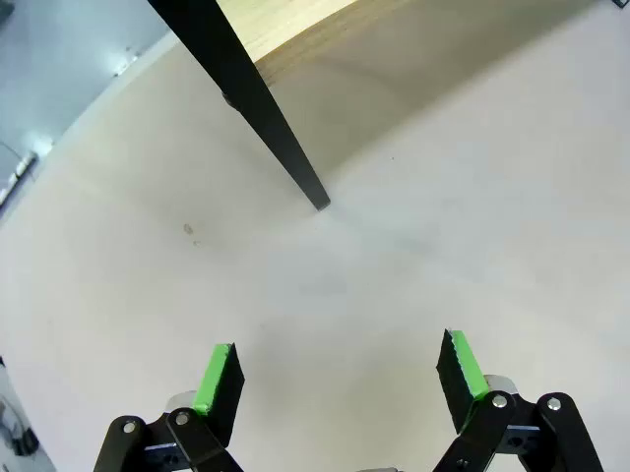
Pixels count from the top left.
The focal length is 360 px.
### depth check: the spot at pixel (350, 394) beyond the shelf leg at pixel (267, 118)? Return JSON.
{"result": true}

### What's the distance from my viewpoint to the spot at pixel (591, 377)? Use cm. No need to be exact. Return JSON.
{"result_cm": 20}

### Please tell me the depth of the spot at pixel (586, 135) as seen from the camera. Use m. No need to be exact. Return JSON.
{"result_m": 0.22}

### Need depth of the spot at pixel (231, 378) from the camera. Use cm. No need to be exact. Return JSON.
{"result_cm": 11}

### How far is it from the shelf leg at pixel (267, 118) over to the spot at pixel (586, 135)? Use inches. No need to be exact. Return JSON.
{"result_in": 10}

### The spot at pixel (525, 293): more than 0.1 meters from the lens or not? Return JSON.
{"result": true}

